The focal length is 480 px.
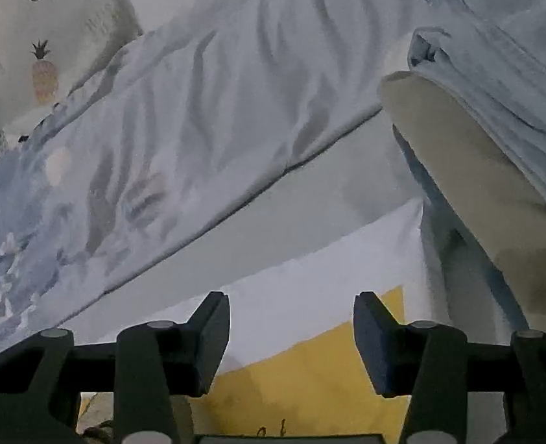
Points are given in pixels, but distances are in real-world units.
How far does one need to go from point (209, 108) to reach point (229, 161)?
114mm

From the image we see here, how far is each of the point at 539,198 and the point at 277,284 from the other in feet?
0.59

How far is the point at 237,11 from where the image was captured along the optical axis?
0.81 m

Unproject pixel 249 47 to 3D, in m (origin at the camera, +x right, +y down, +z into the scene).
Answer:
(-0.039, -0.274, 0.734)

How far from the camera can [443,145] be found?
0.26 m

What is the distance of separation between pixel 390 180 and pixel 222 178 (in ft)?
1.01

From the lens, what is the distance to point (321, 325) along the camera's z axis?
260mm

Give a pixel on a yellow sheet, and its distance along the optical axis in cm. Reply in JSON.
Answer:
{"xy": [320, 372], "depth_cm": 23.2}

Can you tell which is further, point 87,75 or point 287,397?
point 87,75

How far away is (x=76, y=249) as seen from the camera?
73.3 cm

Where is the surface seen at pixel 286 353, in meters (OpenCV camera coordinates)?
(0.007, 0.073, 0.264)

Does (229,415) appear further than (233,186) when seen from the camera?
No

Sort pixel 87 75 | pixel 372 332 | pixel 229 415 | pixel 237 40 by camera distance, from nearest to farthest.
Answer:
pixel 372 332, pixel 229 415, pixel 237 40, pixel 87 75

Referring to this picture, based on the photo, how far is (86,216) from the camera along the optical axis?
0.75 meters

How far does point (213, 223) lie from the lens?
55.8 centimetres

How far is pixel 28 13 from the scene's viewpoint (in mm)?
1137

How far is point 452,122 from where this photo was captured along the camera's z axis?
25.4 cm

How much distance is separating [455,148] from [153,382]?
21.4 cm
